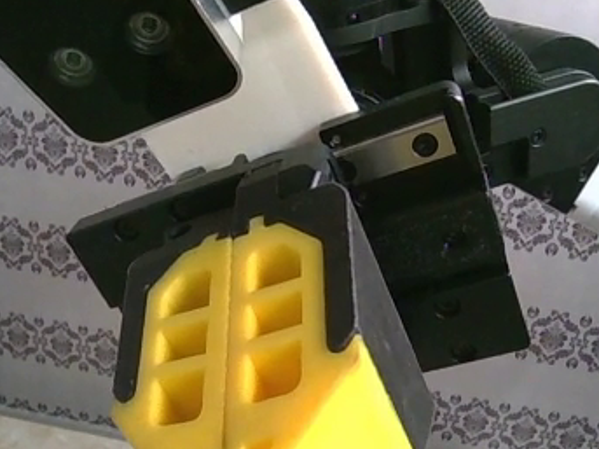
> Which is nearer to us in this shot, the spot at pixel column 96, row 343 or the spot at pixel column 285, row 35? Answer in a sentence.
That's the spot at pixel column 285, row 35.
> quick check: the spot at pixel column 121, row 233 or the spot at pixel column 231, row 402 closer to cam? Answer in a sentence.
Pretty sure it's the spot at pixel column 231, row 402.
> Which is closer to the camera if you compare the spot at pixel column 498, row 121 and the spot at pixel column 144, row 413? Answer in a sentence.
The spot at pixel column 144, row 413 is closest.
> Depth estimate for the spot at pixel column 564, row 75, please. No need to be exact. Tell me briefly.
Looks like 25 centimetres.
